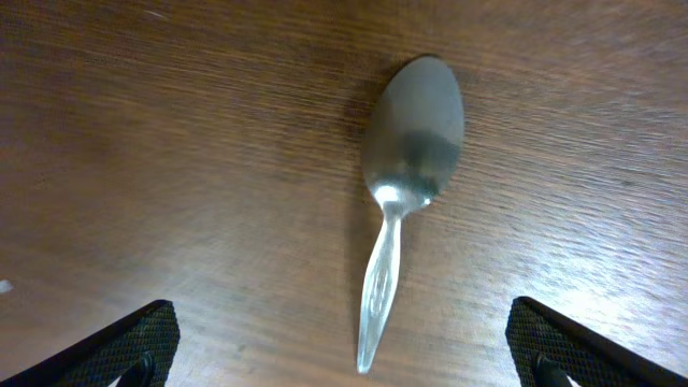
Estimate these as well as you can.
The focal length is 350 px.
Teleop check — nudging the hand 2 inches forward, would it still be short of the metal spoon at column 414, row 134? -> no
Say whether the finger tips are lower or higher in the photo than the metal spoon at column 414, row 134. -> lower
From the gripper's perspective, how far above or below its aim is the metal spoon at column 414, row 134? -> up: 1.7 inches
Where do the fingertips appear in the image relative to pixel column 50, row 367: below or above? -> above
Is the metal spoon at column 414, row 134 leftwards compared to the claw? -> no
